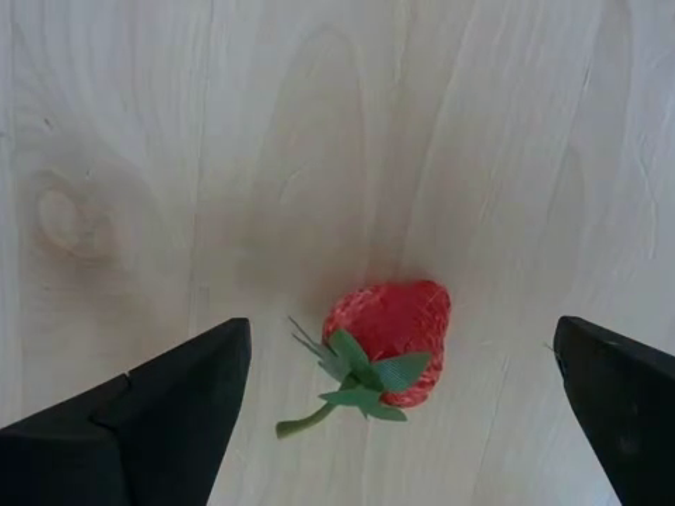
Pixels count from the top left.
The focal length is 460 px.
How far are the tips of the gripper jaws from the small red strawberry seen at column 384, row 345?
0.3 cm.
